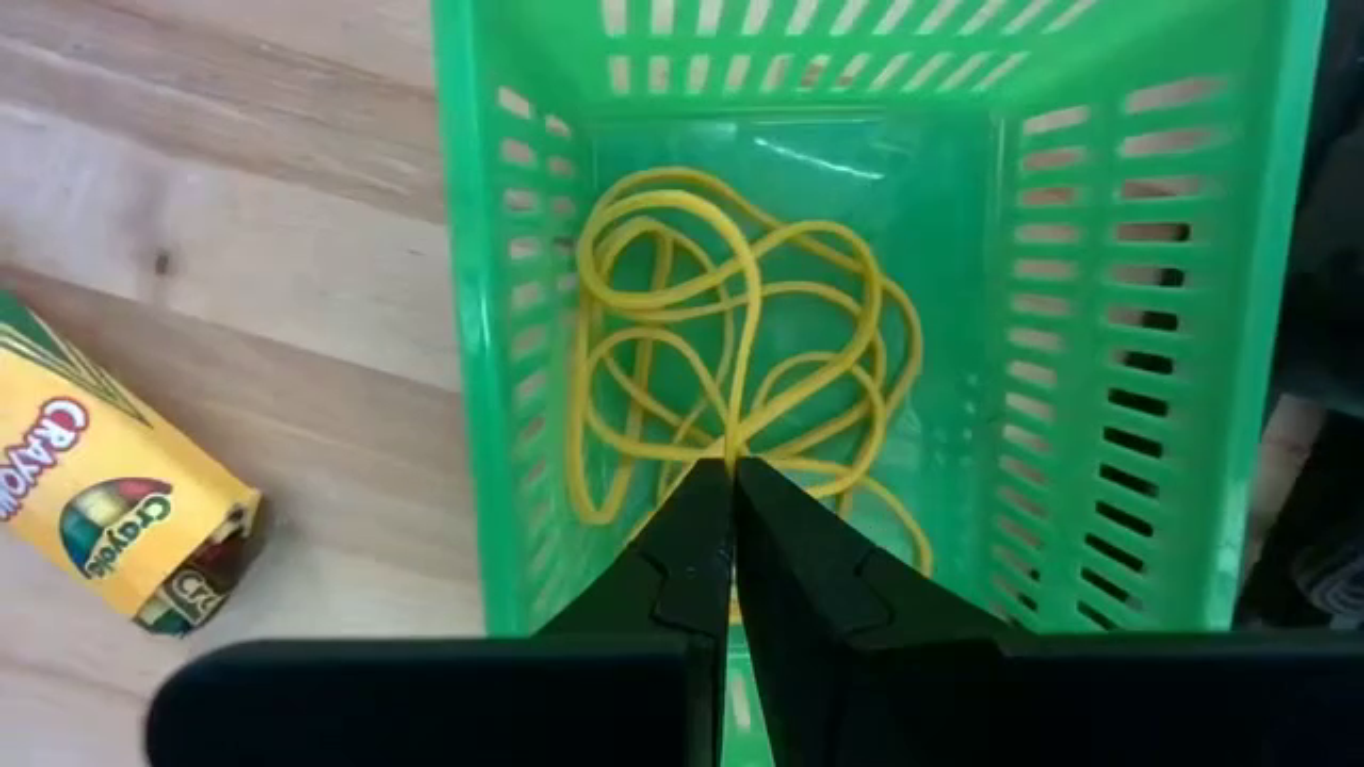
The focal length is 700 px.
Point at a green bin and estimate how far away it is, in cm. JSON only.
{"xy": [533, 384], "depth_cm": 11.0}
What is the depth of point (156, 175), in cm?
13.8
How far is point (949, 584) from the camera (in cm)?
16.4
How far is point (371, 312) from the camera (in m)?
0.15
